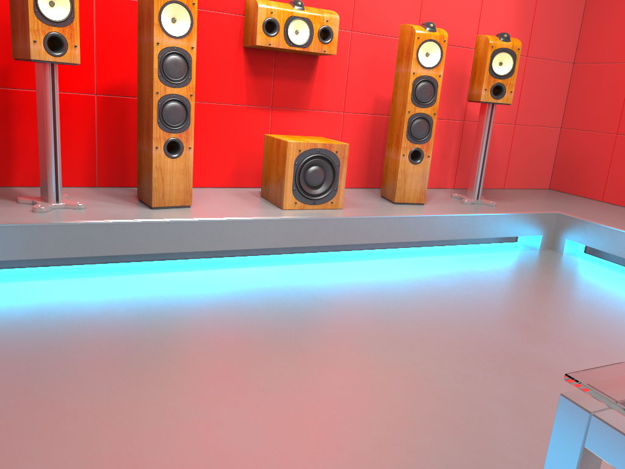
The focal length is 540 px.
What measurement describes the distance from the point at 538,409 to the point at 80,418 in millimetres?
1297

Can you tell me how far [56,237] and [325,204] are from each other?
1341mm

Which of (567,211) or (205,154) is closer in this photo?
(205,154)

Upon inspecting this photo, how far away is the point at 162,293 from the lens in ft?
7.40

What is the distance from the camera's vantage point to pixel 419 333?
209 cm

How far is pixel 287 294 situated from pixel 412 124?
4.53 feet

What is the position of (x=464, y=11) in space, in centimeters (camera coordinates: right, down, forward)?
(104, -152, 371)

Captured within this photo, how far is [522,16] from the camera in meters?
3.92

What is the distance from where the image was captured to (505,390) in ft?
5.63

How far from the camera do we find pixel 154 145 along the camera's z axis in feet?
8.31

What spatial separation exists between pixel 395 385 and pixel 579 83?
11.5ft

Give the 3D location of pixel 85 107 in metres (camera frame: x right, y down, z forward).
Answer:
(-1.21, -0.68, 2.88)

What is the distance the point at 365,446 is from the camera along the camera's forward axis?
138 cm

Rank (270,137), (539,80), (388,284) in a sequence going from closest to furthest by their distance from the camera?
(388,284) < (270,137) < (539,80)

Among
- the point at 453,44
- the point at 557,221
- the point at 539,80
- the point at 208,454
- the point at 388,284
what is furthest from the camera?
the point at 539,80

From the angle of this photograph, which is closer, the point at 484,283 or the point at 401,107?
the point at 484,283

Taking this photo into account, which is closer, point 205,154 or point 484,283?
point 484,283

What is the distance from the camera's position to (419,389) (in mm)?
1674

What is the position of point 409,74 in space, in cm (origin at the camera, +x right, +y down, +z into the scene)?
(55, -91, 308)

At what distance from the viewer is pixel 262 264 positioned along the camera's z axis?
2742mm

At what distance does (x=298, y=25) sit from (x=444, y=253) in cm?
156

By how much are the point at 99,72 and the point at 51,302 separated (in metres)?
1.38

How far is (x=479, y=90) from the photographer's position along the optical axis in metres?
3.35
